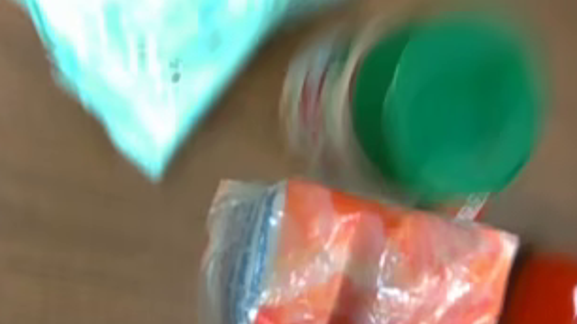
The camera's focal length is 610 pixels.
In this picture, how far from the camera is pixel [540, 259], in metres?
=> 0.314 metres
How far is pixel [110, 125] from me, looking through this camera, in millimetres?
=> 225 millimetres
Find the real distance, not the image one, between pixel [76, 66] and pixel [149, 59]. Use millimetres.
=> 26 millimetres
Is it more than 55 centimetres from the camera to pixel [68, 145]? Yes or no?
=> No
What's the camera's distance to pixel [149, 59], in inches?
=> 8.7 inches
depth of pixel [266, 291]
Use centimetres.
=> 10.7 centimetres
